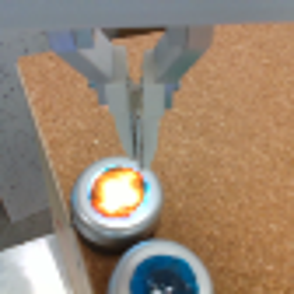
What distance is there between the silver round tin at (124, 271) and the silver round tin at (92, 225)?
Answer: 1.6 inches
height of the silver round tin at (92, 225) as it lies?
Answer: 1.6 inches
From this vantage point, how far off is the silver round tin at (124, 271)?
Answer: 9.3 inches
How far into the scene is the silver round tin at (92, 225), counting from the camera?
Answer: 10.2 inches
